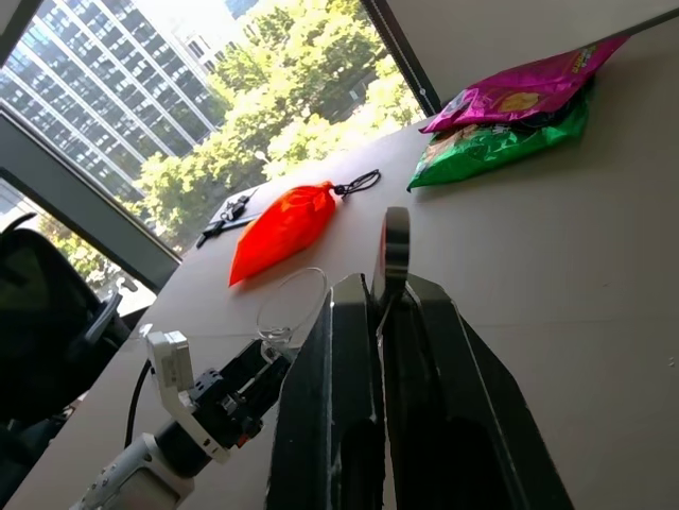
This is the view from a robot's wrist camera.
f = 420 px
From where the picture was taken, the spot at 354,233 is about 55.5 cm away.
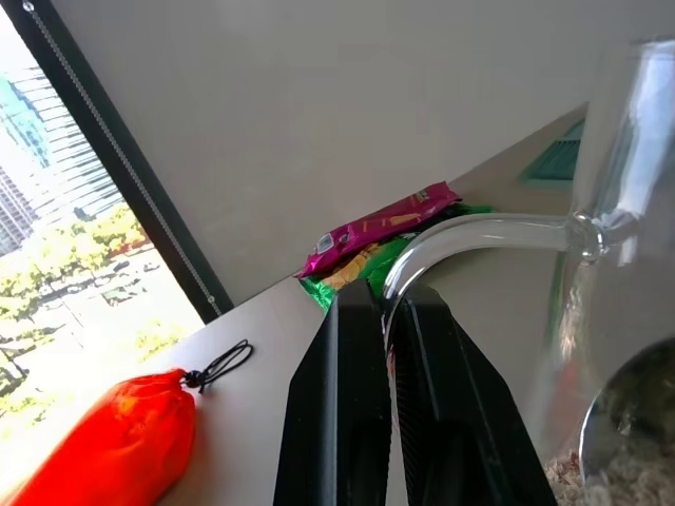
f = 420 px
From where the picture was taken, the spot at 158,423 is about 30.7 cm away.
